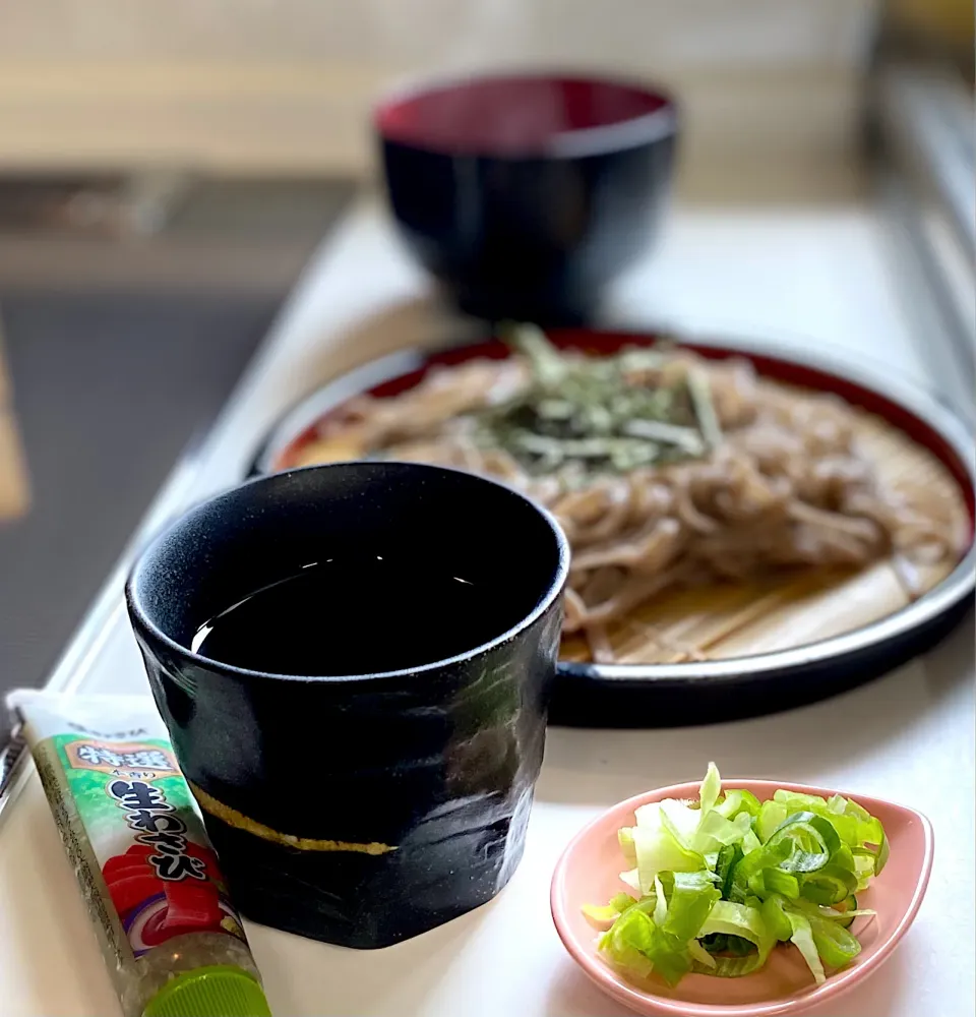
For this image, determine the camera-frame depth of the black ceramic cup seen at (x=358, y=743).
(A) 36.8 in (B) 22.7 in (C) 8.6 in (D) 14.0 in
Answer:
D
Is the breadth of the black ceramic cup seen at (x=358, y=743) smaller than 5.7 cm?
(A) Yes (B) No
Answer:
B
